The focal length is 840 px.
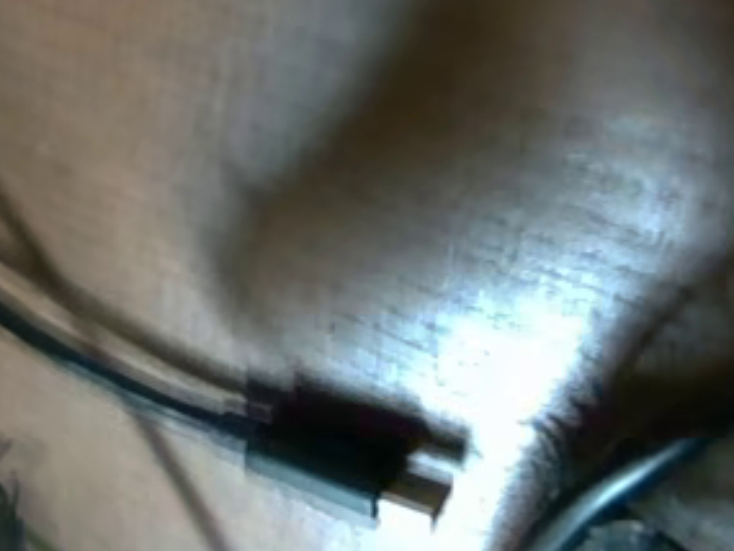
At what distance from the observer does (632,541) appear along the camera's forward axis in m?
0.097

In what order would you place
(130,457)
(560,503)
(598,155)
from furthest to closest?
1. (130,457)
2. (560,503)
3. (598,155)

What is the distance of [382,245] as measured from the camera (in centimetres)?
9.5

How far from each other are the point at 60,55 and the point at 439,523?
77 millimetres

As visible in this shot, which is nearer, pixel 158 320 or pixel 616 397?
pixel 616 397

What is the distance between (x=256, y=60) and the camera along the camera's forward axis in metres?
0.089

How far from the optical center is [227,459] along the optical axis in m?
0.124

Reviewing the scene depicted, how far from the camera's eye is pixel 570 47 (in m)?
0.076

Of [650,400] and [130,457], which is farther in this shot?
[130,457]

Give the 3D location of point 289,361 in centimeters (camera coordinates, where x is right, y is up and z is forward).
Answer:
(-1.0, -1.1, 10.9)

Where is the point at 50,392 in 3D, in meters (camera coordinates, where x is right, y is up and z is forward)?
(-0.053, -0.019, 0.134)

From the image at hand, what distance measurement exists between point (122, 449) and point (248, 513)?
2.4 cm

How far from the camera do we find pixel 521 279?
3.55 inches

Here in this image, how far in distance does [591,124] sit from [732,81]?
12 millimetres

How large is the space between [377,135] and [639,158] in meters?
0.026

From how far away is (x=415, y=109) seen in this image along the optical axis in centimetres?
8.5

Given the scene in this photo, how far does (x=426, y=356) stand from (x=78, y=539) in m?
0.091

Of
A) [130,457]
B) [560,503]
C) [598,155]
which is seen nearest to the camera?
[598,155]

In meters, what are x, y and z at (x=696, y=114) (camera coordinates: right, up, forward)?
(0.028, 0.014, 0.075)

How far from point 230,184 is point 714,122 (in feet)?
0.169

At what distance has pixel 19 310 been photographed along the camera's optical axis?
127 millimetres

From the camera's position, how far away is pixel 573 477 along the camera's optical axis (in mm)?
101
